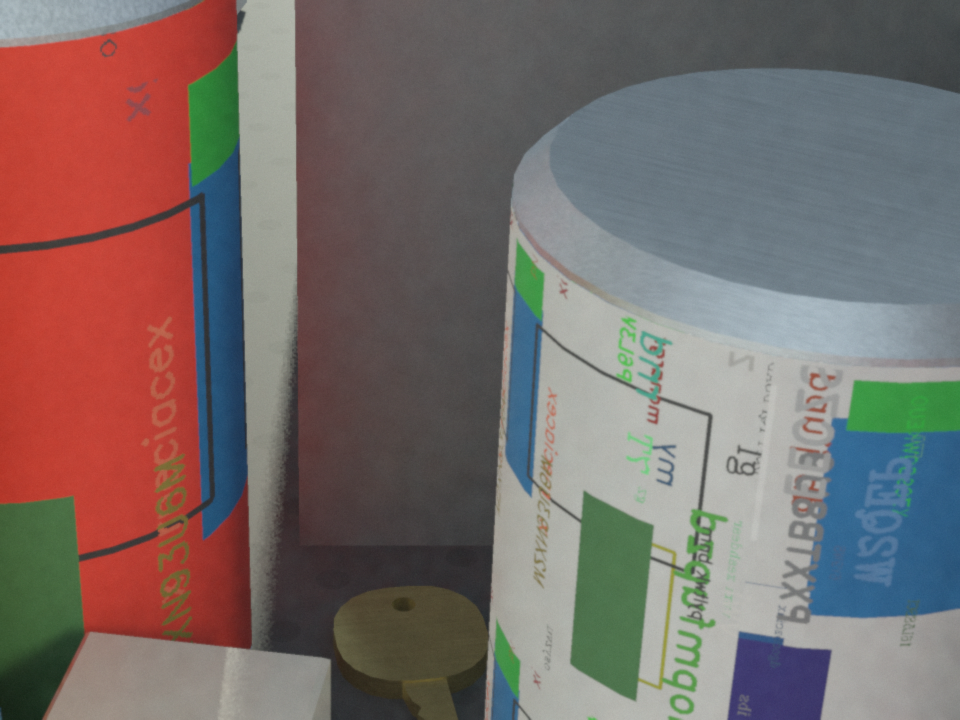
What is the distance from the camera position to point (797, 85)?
24.3cm

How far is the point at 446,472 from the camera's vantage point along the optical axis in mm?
335

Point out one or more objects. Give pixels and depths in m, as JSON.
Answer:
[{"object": "key", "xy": [412, 646], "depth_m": 0.311}]

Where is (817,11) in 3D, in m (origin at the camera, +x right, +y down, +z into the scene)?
(0.053, -0.054, 0.298)

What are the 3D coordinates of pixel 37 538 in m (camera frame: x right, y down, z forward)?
(-0.060, 0.024, 0.258)

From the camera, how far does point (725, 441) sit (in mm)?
198

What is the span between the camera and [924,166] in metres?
0.222

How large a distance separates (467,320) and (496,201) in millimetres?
22

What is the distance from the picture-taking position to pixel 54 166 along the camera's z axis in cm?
23.4

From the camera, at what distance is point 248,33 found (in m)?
0.571

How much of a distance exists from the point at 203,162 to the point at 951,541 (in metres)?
0.109

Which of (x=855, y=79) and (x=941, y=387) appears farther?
(x=855, y=79)

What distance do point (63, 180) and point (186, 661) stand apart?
0.221 ft

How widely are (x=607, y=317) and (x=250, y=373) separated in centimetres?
20.3

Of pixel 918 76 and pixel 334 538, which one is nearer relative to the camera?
pixel 918 76

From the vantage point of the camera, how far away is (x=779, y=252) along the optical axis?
0.201 meters

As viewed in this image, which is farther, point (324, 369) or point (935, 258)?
point (324, 369)

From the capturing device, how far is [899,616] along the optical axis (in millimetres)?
206
